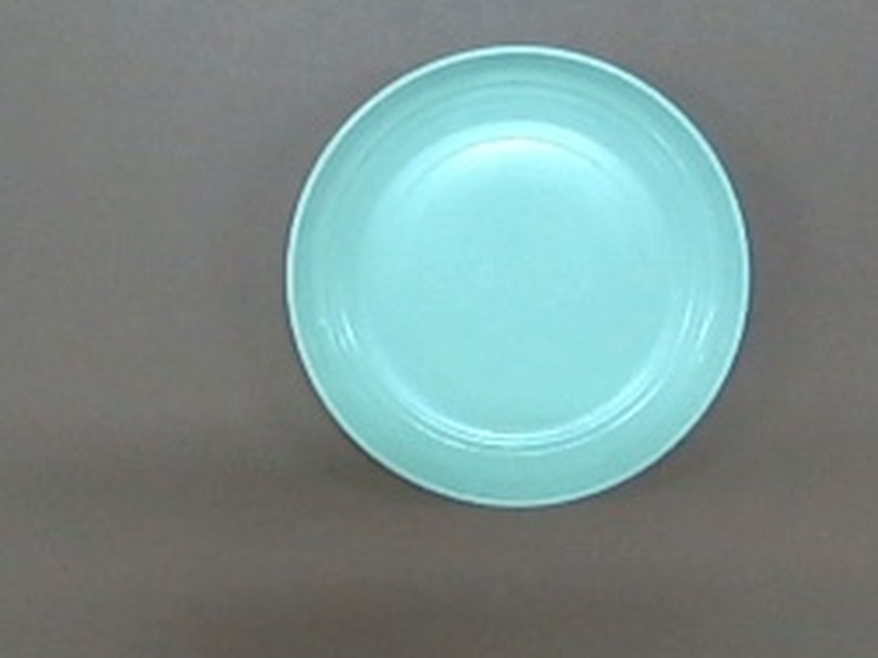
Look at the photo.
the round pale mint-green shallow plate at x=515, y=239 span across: 0.196 meters
